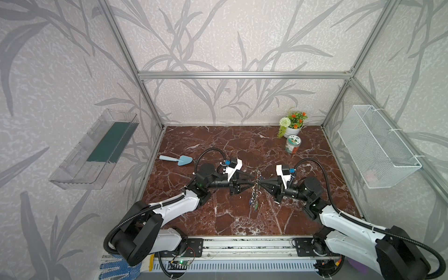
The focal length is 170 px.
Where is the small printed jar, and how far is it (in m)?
(293, 142), 1.035 m
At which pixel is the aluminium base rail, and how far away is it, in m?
(289, 255), 0.732 m
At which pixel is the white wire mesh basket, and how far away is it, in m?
(377, 162), 0.796 m
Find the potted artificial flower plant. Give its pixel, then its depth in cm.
(292, 124), 106.3 cm
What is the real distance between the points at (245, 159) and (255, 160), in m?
0.063
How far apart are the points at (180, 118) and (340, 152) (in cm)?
111.9
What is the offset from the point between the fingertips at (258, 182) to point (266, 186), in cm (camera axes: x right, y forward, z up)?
3.3, -0.1, -1.9
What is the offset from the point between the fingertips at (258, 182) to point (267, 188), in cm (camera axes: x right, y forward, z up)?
3.6, -0.4, -2.4
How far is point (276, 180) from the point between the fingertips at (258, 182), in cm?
7.3
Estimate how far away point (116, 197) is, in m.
0.826
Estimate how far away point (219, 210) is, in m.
0.862
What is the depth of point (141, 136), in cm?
105.3
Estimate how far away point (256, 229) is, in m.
0.804
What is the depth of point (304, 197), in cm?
65.5
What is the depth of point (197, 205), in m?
0.617
